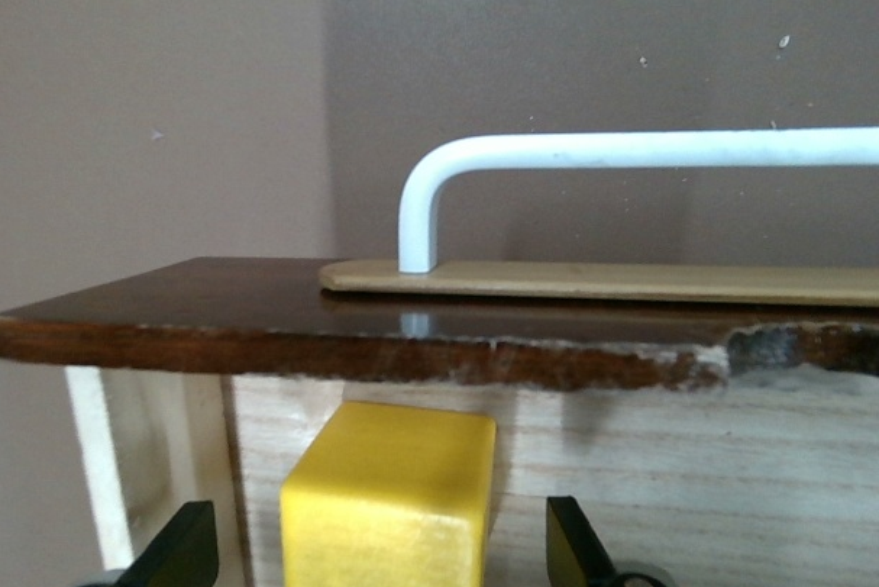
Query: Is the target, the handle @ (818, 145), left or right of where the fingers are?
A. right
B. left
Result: A
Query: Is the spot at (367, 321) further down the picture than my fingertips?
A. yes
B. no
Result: B
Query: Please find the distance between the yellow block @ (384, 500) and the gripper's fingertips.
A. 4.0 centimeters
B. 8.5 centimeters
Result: A
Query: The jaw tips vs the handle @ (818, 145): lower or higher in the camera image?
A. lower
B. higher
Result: A
